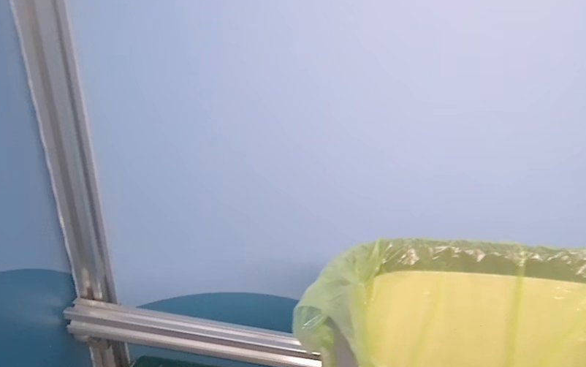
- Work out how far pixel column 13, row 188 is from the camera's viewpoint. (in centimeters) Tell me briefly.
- I'd estimate 51 cm.
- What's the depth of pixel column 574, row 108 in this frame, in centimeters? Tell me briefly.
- 44 cm or so.
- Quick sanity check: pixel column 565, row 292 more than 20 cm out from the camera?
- yep
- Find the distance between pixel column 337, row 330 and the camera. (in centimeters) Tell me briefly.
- It's roughly 22 cm from the lens.
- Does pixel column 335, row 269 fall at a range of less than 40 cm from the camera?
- yep
